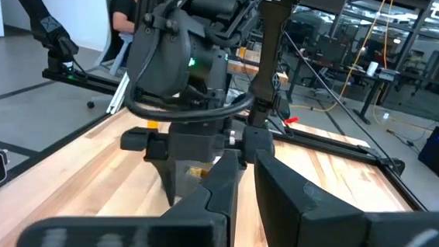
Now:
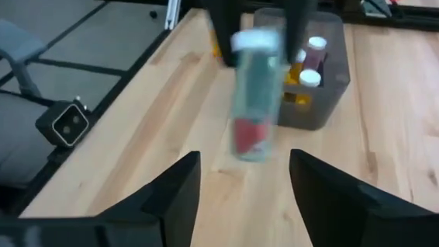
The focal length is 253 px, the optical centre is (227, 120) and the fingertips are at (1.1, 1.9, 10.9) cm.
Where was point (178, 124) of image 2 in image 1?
[101, 189]
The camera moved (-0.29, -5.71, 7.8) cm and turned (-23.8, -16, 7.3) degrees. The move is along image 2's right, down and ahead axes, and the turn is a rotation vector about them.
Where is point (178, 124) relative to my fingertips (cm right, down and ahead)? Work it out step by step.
In image 1: (101, 189)
Lens distortion: small
Corrected for the turn = (101, 189) rotated by (23.8, 16, -7.3) degrees = (185, 90)
Shift in y = 90 - 124 = -34 px
Pixels from centre = 90 - 120 = -30 px
Depth = (focal length * move down - pixels from centre * move ahead) / shift = (253 * (-5.71) - (-30) * 7.8) / (-34) = (-1444.63 - (-234)) / (-34) = -1210.63 / (-34) = 35.6 cm
Right of the camera = (x - centre x) * depth / focal length = (178 - 227) * 35.6 / 253 = -6.9 cm
Down from the camera = (y - centre y) * depth / focal length = (124 - 120) * 35.6 / 253 = 0.6 cm
From the fingertips = (right, down, depth) - fingertips = (-6.9, 0.6, 35.6) - (1.1, 1.9, 10.9) = (-8.0, -1.3, 24.7) cm
If I closed now, would that point be between the fingertips? no
